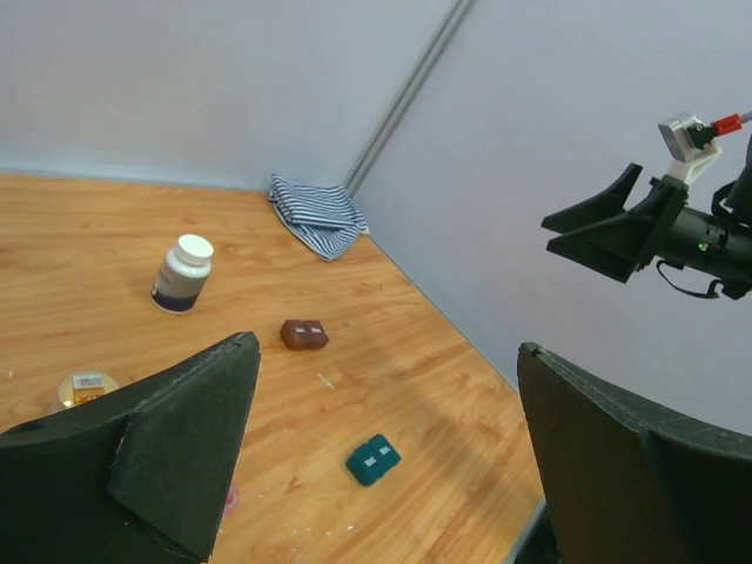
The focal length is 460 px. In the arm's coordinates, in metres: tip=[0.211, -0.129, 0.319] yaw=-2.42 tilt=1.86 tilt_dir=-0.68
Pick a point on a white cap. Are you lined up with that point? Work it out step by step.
White cap: pixel (194, 249)
Going straight down, the gripper lands: below the picture
Error right in the picture ≈ -0.116 m
Error up in the picture ≈ 0.330 m
Picture right, in the arm's axes = (cos(yaw), sin(yaw)) = (cos(-2.42), sin(-2.42)) = (-0.751, -0.661)
Picture up, in the arm's axes = (-sin(yaw), cos(yaw)) = (0.661, -0.751)
Move = error right × picture right + error up × picture up = -0.116 × (-0.751, -0.661) + 0.330 × (0.661, -0.751) = (0.305, -0.171) m
Goal = tip + move = (0.211, -0.129) + (0.305, -0.171) = (0.516, -0.300) m
Distance to move = √(0.305² + (-0.171)²) = 0.350 m
Lined up (within 0.02 m)? 0.350 ≥ 0.02, so no
